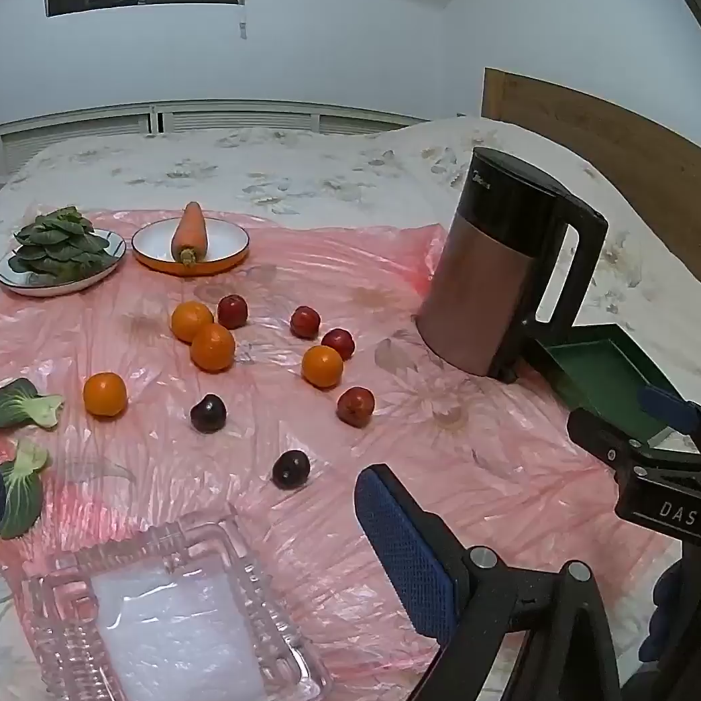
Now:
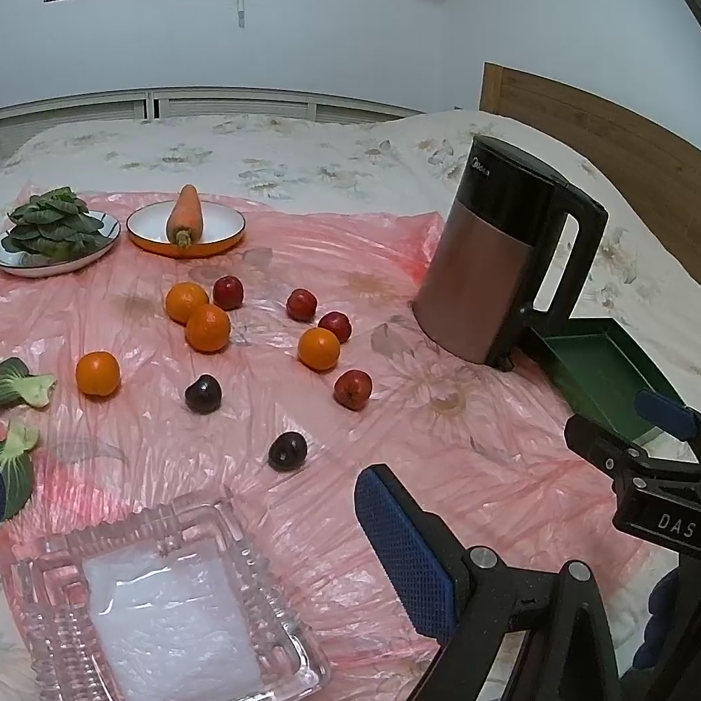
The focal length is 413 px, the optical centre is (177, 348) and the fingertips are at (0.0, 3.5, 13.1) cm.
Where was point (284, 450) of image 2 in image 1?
[287, 469]
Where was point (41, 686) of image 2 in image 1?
[50, 697]
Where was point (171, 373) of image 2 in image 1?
[177, 393]
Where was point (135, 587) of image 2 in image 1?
[142, 603]
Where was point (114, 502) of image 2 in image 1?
[122, 519]
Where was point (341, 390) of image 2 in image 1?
[344, 407]
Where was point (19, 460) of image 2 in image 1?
[29, 479]
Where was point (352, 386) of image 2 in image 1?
[355, 403]
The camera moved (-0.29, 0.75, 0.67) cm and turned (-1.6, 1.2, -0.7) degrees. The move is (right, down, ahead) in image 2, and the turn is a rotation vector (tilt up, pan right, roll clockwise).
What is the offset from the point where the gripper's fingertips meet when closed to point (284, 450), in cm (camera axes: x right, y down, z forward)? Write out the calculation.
In image 1: (287, 469)
Lens distortion: small
With the camera's turn undone = (287, 469) rotated by (1.6, -1.2, 0.7) degrees = (276, 457)
Shift in x = 276 − 284 = -8 px, too small to triangulate
Depth by eye ≈ 27.7 cm
Right of the camera ≈ 7.5 cm
Down from the camera ≈ 7.2 cm
From the fingertips = (right, down, depth) − fingertips = (7.5, 7.2, 27.7) − (0.0, 3.5, 13.1) = (7.5, 3.7, 14.6) cm
Between the fingers? no
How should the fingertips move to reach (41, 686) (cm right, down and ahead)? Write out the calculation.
In image 1: (50, 697)
Lens distortion: too large to triangulate
Depth by eye ≈ 15.7 cm
Right of the camera ≈ -7.3 cm
Down from the camera ≈ 18.2 cm
From the fingertips = (right, down, depth) − fingertips = (-7.3, 18.2, 15.7) − (0.0, 3.5, 13.1) = (-7.3, 14.7, 2.6) cm
Between the fingers? no
